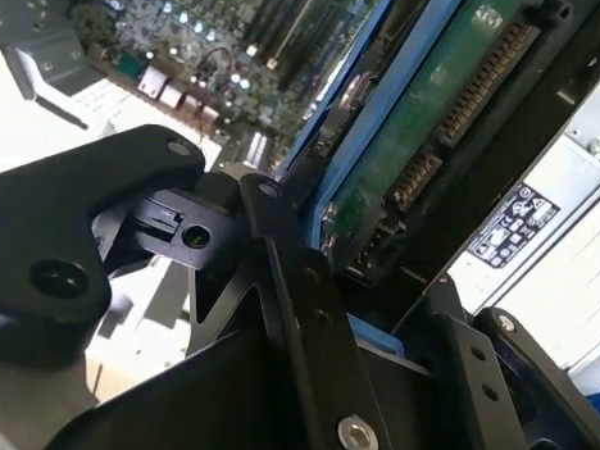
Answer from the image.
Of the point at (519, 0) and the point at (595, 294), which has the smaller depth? I'd say the point at (519, 0).
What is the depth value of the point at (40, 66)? 33.6cm or so.
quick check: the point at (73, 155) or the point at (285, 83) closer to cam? The point at (73, 155) is in front.
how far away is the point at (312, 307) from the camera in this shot 8.9cm, roughly.
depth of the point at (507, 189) It's roughly 10.9cm from the lens.
